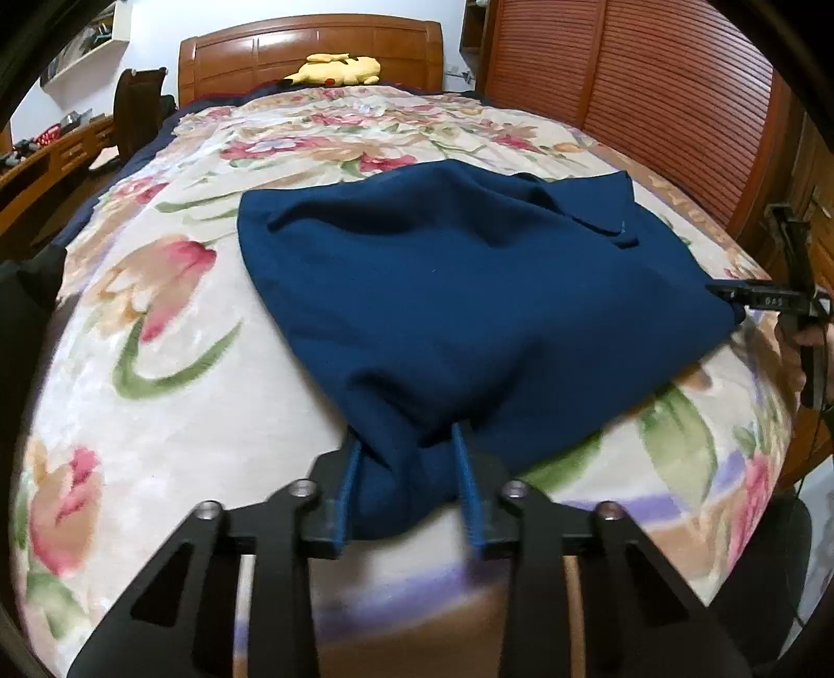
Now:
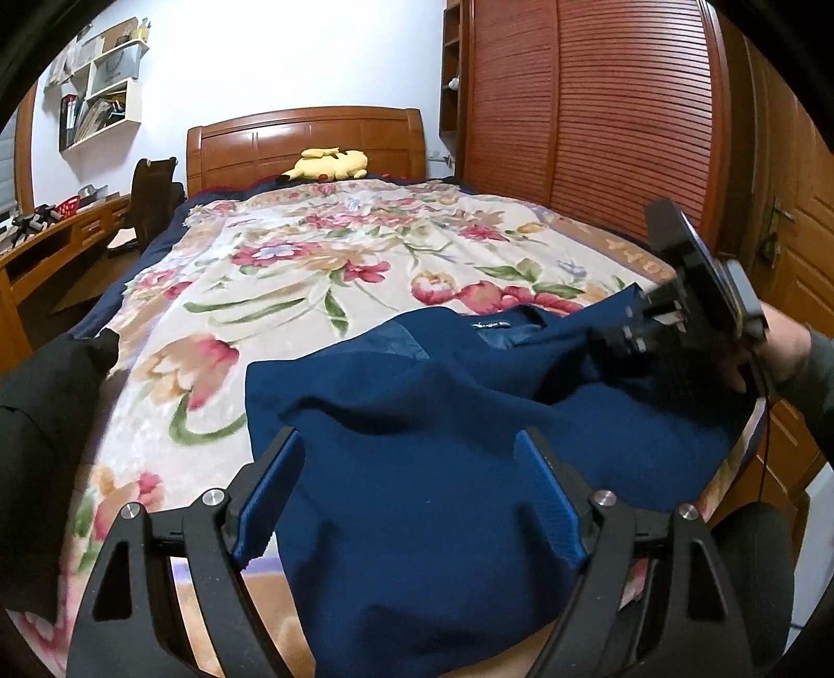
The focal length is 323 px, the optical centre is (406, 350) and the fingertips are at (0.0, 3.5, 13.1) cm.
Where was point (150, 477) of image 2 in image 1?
[85, 455]
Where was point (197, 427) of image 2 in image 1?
[149, 369]
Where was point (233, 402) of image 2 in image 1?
[202, 327]
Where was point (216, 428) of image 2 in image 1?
[174, 370]
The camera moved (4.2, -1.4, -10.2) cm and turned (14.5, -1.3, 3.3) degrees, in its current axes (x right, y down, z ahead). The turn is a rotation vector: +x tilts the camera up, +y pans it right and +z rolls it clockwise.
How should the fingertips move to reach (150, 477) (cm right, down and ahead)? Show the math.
Match in image 1: (85, 455)
Lens distortion: significant, but it mostly cancels in the depth
Without the rotation = (85, 455) rotated by (-14.5, 1.3, -3.3) degrees = (68, 573)
Parallax in y = 573 - 477 = 96 px
Pixels from centre = 573 - 350 = 223 px
Depth = (focal length * move down - pixels from centre * move ahead) / parallax = (323 * (-1.4) - 223 * (-10.2)) / 96 = (-452.2 - (-2274.6)) / 96 = 1822.4 / 96 = 19.0 cm
Right of the camera ~ -21.4 cm
Down from the camera ~ 10.6 cm
Offset = (right, down, depth) - fingertips = (-21.4, 10.6, 19.0) - (0.0, 3.5, 13.1) = (-21.4, 7.1, 5.9) cm
Between the fingers? no
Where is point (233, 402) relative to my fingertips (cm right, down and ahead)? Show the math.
Match in image 1: (202, 327)
Lens distortion: significant, but it mostly cancels in the depth
Without the rotation = (202, 327) rotated by (-14.5, 1.3, -3.3) degrees = (210, 421)
Parallax in x = 210 - 233 = -23 px
Pixels from centre = 210 - 406 = -196 px
Depth = (focal length * move right - pixels from centre * move ahead) / parallax = (323 * 4.2 - (-196) * (-10.2)) / (-23) = (1356.6 - 1999.2) / (-23) = -642.6 / (-23) = 27.9 cm
Right of the camera ~ -16.8 cm
Down from the camera ~ 5.1 cm
Offset = (right, down, depth) - fingertips = (-16.8, 5.1, 27.9) - (0.0, 3.5, 13.1) = (-16.8, 1.6, 14.8) cm
Between the fingers? no
